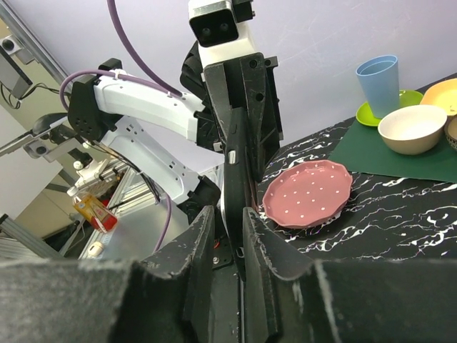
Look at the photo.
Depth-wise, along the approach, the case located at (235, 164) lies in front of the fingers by 39 mm.
